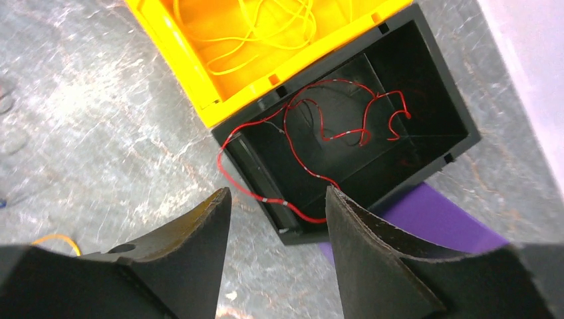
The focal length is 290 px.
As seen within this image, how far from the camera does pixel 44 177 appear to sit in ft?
0.803

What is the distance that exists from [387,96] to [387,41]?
0.060 meters

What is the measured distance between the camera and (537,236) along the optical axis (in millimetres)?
344

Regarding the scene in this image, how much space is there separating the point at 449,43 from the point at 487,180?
16.0 centimetres

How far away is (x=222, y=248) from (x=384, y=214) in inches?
5.65

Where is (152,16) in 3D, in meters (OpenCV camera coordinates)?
(-0.095, -0.107, 0.213)

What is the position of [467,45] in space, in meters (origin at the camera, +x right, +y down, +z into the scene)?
(0.203, -0.124, 0.309)

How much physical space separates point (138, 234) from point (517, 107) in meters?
0.426

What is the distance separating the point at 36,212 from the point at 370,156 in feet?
1.017

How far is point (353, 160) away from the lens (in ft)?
0.955

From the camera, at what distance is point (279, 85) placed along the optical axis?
0.196 m

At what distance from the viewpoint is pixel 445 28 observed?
0.994 ft

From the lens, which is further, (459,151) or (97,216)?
(97,216)

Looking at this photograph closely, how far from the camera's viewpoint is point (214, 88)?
221 millimetres

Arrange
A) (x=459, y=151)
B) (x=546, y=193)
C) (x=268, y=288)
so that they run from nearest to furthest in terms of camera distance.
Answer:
(x=459, y=151) → (x=268, y=288) → (x=546, y=193)

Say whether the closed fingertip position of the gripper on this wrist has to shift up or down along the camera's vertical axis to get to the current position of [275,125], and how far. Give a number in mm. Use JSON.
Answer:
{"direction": "up", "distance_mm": 50}

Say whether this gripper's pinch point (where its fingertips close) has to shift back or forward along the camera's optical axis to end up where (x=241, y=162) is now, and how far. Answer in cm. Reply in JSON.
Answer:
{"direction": "forward", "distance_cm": 9.0}

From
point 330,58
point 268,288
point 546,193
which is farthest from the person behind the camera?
point 546,193

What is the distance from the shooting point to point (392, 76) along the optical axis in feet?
0.884

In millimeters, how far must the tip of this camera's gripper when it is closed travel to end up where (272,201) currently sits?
87

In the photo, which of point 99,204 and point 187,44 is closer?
point 187,44

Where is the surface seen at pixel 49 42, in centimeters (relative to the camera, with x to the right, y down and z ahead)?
(-19.4, -9.8, 23.9)

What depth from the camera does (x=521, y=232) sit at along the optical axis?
339mm

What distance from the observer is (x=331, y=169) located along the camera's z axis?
28.7 cm

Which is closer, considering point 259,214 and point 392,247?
point 392,247

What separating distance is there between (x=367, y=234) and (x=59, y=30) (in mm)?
293

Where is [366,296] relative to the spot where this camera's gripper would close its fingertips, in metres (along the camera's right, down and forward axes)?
(0.026, 0.021, -0.068)
